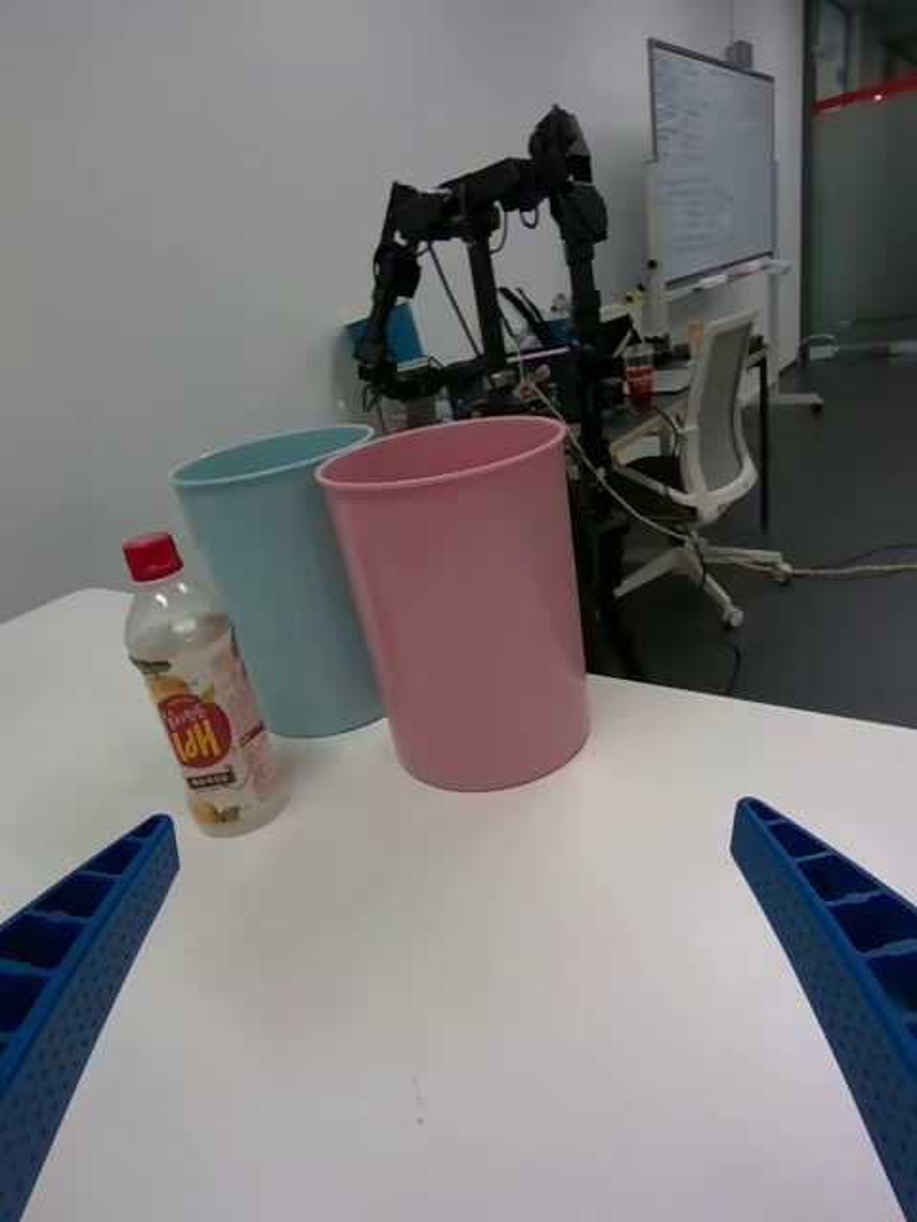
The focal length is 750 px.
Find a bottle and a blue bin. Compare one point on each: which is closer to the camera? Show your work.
Bottle: pixel (191, 663), depth ≈ 46.5 cm
Blue bin: pixel (266, 531), depth ≈ 53.8 cm
Compare the depths: 46.5 < 53.8
Answer: bottle
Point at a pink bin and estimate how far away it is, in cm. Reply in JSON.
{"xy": [463, 579], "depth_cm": 44.6}
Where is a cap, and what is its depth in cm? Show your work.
Location: (148, 558)
Opposite edges: (128, 566), (174, 548)
Span in the image = √((174 − 128)² + (566 − 548)²) = 49 px
Physical span ≈ 3.0 cm
Distance = focal length × physical span / span in the image = 750 × 3.0 / 49 = 45.9 cm
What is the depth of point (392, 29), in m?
2.168
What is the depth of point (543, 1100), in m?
0.318
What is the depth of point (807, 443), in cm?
407.7
